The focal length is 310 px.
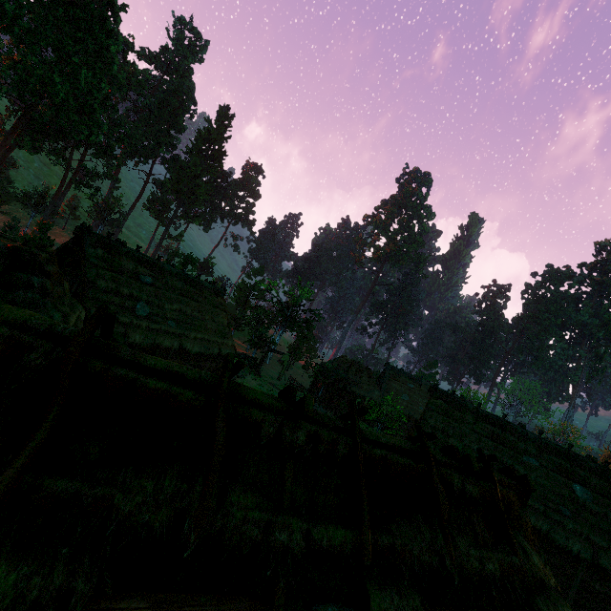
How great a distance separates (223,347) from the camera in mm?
24781

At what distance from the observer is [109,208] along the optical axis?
4838cm

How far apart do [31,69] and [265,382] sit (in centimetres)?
3855

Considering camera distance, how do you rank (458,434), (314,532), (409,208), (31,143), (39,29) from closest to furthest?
(314,532), (458,434), (39,29), (31,143), (409,208)

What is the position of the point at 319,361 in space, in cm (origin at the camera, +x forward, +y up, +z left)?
(7250, -1325, -329)

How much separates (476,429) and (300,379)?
100 ft

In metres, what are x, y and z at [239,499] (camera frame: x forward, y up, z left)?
(3.55, -2.26, 0.77)

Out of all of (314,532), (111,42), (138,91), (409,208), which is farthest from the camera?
(409,208)

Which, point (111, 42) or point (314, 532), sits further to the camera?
point (111, 42)

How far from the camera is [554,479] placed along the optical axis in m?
19.1

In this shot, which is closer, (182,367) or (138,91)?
(182,367)

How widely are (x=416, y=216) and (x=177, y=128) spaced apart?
56655mm

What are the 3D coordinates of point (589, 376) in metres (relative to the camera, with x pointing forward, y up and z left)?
(64.38, -14.99, -59.85)

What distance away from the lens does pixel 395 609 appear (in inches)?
148

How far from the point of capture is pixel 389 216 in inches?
2975

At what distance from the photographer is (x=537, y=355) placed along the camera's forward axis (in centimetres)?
6825

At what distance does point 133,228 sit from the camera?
72562 mm

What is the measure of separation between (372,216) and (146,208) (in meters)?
49.4

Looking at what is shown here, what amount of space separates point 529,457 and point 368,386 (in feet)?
64.0

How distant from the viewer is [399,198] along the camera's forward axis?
250 ft

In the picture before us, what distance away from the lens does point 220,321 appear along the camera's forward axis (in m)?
25.7

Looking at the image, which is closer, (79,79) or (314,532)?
(314,532)

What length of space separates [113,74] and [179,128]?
44.1 ft
